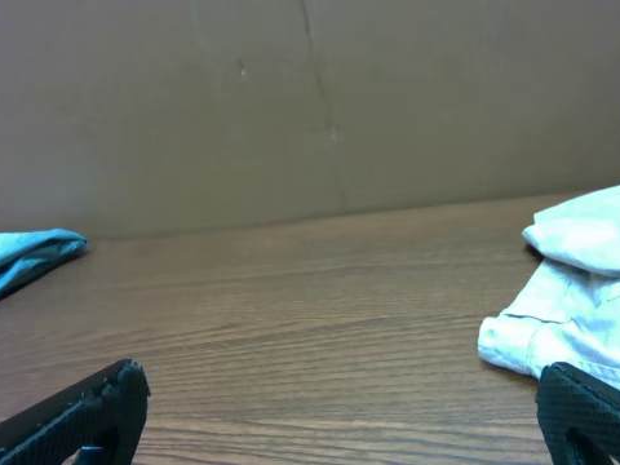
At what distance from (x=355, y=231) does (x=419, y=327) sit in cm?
23.2

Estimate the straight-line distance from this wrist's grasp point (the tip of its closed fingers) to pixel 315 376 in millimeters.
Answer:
275

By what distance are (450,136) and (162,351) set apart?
17.49 inches

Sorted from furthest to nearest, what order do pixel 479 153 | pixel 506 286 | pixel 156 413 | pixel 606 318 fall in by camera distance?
pixel 479 153 → pixel 506 286 → pixel 156 413 → pixel 606 318

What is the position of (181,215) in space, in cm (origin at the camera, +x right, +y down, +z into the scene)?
(-21.2, -2.9, 71.5)

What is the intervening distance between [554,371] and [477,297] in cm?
33.5

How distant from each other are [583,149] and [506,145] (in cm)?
10.1

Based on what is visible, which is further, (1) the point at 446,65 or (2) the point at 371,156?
(2) the point at 371,156

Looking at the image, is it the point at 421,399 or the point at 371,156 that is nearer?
the point at 421,399

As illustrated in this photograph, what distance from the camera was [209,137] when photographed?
2.073 feet

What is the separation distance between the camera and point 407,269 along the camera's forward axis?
18.64 inches

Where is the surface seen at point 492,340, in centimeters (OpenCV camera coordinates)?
(14.0, 8.2, 31.0)

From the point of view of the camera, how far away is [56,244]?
2.275 feet

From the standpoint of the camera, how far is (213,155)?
2.118 feet

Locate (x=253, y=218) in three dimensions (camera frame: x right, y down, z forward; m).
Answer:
(-0.089, -0.022, 0.690)

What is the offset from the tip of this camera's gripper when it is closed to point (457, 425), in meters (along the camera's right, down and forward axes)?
(0.095, 0.099, 0.187)

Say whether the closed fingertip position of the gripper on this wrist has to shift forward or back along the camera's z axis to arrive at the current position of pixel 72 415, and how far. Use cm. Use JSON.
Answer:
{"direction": "back", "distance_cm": 2.1}

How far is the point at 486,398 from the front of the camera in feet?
0.966

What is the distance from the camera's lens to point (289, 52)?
548mm

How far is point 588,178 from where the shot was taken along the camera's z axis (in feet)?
1.819

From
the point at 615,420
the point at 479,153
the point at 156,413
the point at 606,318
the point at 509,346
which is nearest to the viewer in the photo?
the point at 615,420

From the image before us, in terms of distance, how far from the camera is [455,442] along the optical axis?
27.1cm

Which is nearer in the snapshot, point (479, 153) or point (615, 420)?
point (615, 420)

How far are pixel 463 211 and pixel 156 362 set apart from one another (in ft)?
1.398

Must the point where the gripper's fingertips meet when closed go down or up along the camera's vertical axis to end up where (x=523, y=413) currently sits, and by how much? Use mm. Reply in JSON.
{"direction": "down", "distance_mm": 90}

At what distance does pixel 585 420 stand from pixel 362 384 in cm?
27.6

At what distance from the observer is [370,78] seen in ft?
1.791
